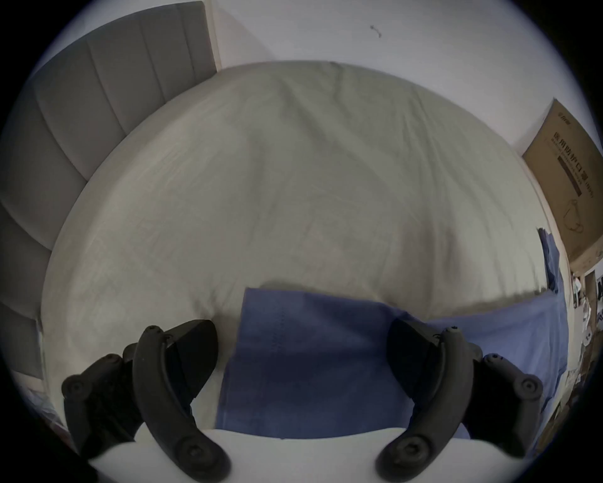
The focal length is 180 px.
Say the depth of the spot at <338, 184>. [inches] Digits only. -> 4.8
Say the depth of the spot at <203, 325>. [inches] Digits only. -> 2.9
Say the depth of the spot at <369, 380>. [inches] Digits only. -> 2.8
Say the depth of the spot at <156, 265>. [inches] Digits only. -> 3.7
